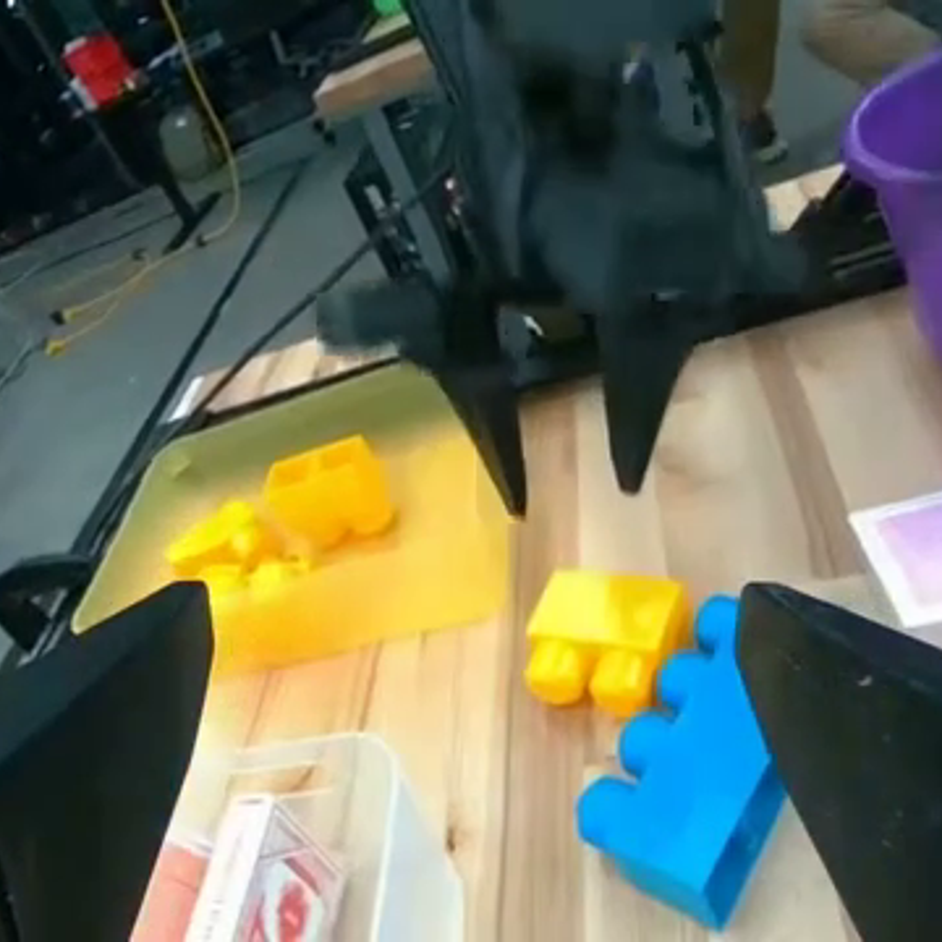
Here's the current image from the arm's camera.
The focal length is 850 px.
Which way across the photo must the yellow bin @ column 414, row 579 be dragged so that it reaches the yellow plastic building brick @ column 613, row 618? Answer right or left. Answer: Right.
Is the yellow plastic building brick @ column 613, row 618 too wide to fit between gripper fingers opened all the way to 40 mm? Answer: Yes.
